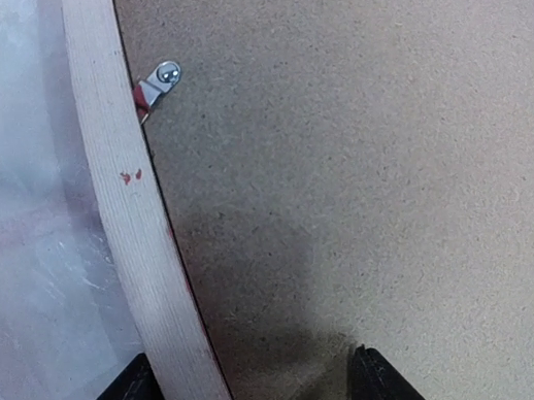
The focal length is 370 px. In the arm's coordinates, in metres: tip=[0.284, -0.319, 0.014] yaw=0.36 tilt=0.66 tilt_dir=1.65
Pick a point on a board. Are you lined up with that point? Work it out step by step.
Board: at (131, 206)
Going straight down, the gripper lands at: (256, 369)
Error right in the image ≈ -0.033 m
Error up in the image ≈ 0.046 m
Image right, in the arm's axes = (cos(yaw), sin(yaw)) = (cos(0.36), sin(0.36)) = (0.936, 0.352)
Image up, in the arm's axes = (-sin(yaw), cos(yaw)) = (-0.352, 0.936)
Move = error right · image right + error up · image up = -0.033 · (0.936, 0.352) + 0.046 · (-0.352, 0.936) = (-0.047, 0.031) m
Target = tip + move = (0.284, -0.319) + (-0.047, 0.031) = (0.237, -0.288) m
Distance to move = √((-0.047)² + 0.031²) = 0.056 m
Lined up (within 0.02 m)? 0.056 ≥ 0.02, so no
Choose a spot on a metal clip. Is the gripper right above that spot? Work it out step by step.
Metal clip: at (165, 75)
Going straight down, the gripper lands at: (256, 369)
Error right in the image ≈ -0.026 m
Error up in the image ≈ 0.086 m
Image right, in the arm's axes = (cos(yaw), sin(yaw)) = (cos(0.36), sin(0.36)) = (0.936, 0.352)
Image up, in the arm's axes = (-sin(yaw), cos(yaw)) = (-0.352, 0.936)
Move = error right · image right + error up · image up = -0.026 · (0.936, 0.352) + 0.086 · (-0.352, 0.936) = (-0.055, 0.071) m
Target = tip + move = (0.284, -0.319) + (-0.055, 0.071) = (0.229, -0.248) m
Distance to move = √((-0.055)² + 0.071²) = 0.090 m
Lined up (within 0.02 m)? 0.090 ≥ 0.02, so no
